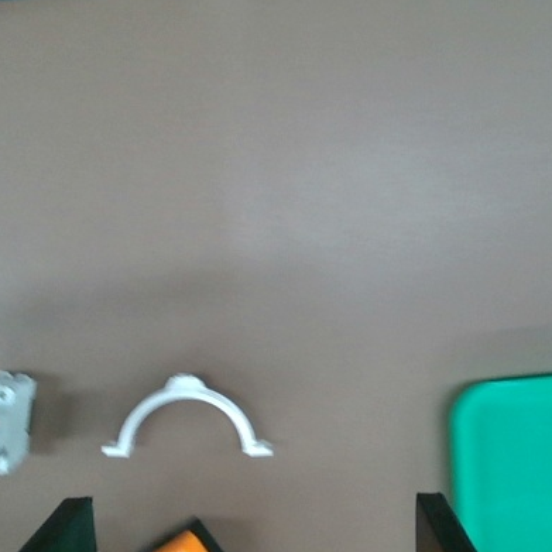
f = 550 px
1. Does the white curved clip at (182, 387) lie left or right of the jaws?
left
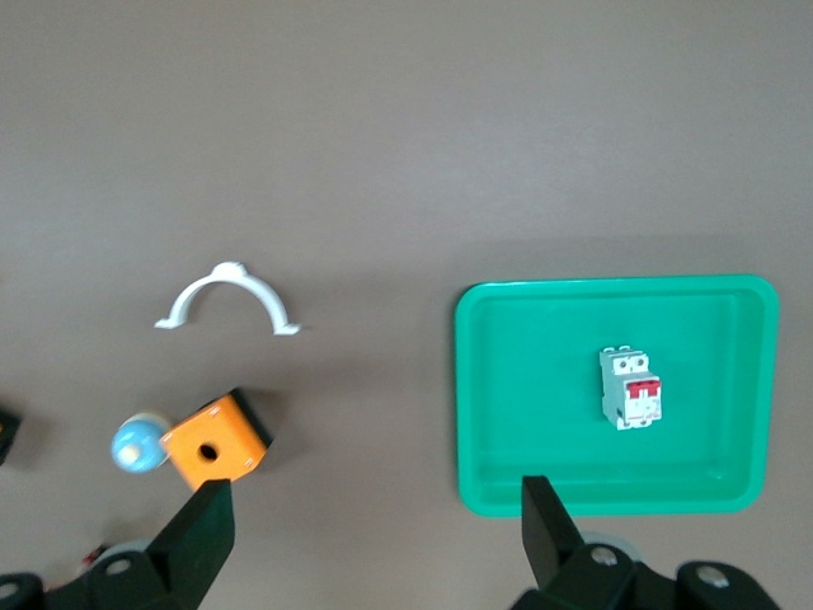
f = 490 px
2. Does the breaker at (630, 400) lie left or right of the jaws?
right
